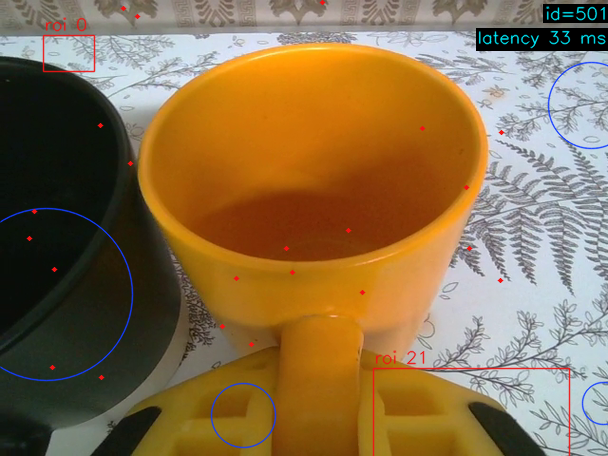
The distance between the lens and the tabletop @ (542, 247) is 19.0 centimeters.
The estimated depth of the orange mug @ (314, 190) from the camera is 14.3 centimeters.
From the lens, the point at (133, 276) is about 8.4 centimeters away.
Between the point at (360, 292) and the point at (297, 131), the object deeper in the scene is the point at (297, 131).
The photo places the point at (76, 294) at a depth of 6.6 centimeters.
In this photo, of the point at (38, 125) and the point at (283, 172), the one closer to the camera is the point at (38, 125).
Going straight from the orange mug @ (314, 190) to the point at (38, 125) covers 8.9 centimeters.
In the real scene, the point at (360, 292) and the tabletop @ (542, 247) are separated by 16.4 centimeters, point to point.
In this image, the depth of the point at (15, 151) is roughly 11.1 centimeters.
